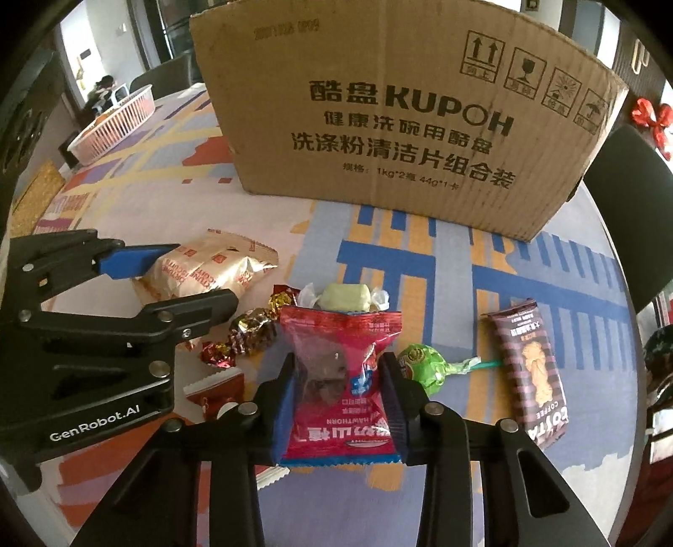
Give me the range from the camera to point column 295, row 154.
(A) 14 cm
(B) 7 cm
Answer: (A)
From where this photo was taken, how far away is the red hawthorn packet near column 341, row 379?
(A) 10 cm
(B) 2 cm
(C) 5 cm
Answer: (A)
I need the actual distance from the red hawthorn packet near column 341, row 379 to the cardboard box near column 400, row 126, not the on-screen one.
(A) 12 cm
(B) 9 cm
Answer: (A)
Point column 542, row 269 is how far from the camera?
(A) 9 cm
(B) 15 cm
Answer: (B)
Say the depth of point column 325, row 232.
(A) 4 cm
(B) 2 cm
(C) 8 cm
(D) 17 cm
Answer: (D)
